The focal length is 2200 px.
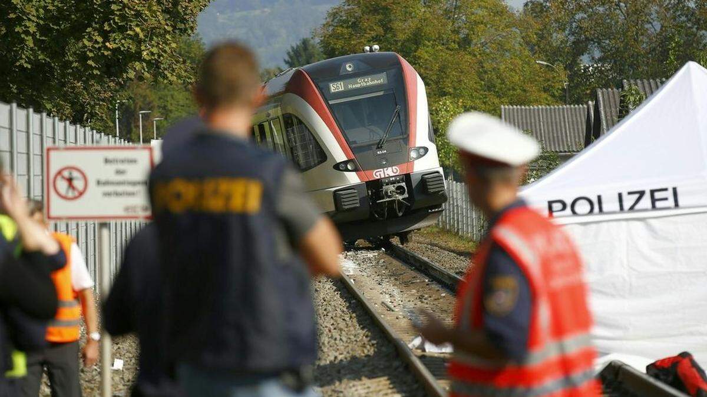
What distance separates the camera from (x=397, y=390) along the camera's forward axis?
58.2 ft

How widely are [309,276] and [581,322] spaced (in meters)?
0.90

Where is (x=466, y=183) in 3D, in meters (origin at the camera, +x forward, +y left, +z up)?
(6.66, -0.34, 0.05)

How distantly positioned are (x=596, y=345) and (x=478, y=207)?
12247 mm

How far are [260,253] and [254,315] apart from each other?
0.17m

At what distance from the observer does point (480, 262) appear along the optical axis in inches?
249

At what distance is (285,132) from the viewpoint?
40.9 m

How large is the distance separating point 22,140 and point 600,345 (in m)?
7.89

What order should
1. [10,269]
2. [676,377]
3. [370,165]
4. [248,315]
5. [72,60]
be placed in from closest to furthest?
1. [248,315]
2. [10,269]
3. [676,377]
4. [370,165]
5. [72,60]

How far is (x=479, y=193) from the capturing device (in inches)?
257

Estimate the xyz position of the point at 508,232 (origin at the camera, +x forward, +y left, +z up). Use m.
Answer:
(6.20, -0.44, -0.10)

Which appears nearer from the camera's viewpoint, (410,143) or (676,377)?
(676,377)

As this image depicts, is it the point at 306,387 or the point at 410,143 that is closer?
the point at 306,387

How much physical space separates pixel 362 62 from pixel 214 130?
3474cm

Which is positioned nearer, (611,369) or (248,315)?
(248,315)

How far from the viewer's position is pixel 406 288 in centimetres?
3466

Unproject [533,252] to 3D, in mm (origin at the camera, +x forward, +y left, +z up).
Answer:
(6156, -504, -150)

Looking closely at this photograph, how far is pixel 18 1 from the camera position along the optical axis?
48500 millimetres

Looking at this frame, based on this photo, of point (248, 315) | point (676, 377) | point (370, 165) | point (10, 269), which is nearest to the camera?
point (248, 315)

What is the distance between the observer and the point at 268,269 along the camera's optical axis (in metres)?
5.82

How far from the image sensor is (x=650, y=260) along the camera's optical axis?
1895cm

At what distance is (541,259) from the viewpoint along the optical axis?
6160 mm

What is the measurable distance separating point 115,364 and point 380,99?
19.8 metres
